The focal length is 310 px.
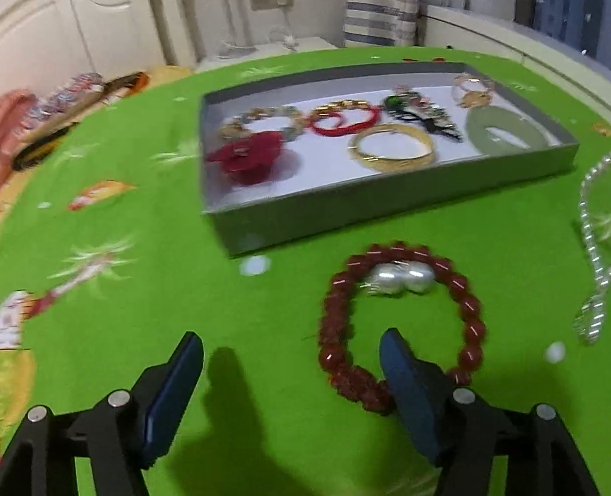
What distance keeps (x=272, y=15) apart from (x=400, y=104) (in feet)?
3.798

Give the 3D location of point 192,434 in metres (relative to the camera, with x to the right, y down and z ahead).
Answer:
(-0.046, 0.077, 0.104)

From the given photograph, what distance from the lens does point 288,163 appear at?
205mm

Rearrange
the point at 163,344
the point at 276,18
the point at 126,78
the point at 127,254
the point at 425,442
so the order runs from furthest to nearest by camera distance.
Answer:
1. the point at 276,18
2. the point at 126,78
3. the point at 127,254
4. the point at 163,344
5. the point at 425,442

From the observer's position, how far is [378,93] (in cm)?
27.3

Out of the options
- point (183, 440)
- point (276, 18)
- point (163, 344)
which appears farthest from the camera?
point (276, 18)

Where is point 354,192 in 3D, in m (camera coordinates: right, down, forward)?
(0.024, -0.027, 0.148)

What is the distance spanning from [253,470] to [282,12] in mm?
1408

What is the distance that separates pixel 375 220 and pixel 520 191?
118mm

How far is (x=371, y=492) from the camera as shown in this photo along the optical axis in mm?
85

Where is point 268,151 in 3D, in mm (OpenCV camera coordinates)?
(-23, -60, 184)

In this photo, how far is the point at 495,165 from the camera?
160 millimetres

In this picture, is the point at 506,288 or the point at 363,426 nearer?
the point at 363,426

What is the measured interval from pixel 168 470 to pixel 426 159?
0.224 metres

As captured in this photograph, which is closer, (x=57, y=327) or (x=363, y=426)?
(x=363, y=426)

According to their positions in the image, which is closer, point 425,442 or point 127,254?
point 425,442

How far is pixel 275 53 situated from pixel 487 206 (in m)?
1.049

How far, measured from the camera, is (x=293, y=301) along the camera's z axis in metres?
0.141

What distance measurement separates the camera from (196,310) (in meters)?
0.142

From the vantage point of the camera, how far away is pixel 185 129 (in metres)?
0.267

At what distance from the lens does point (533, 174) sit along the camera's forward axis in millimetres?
179

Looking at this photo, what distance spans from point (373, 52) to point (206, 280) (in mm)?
426

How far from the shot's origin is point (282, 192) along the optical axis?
186 mm
